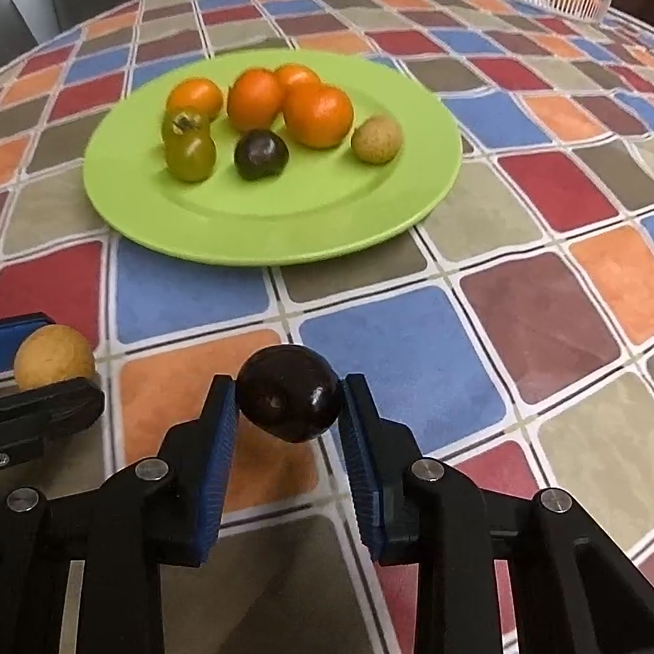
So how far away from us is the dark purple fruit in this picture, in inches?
4.2
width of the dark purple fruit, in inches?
1.1
